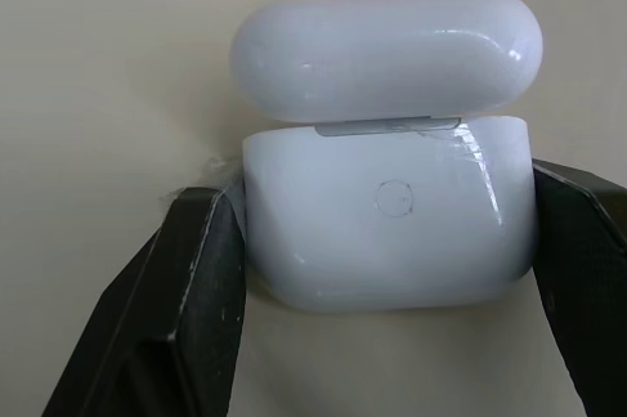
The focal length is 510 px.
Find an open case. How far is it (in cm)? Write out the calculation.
Location: (386, 203)
Opposite edges: (244, 159), (529, 142)
Size in the image = √((529 − 244)² + (159 − 142)²) = 286 px
Real size ≈ 5.0 cm
Distance from the camera = focal length × real size ÷ size in the image = 510 × 5.0 ÷ 286 = 8.9 cm
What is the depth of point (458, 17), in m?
0.08
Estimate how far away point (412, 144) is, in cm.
8.6
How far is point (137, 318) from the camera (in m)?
0.06
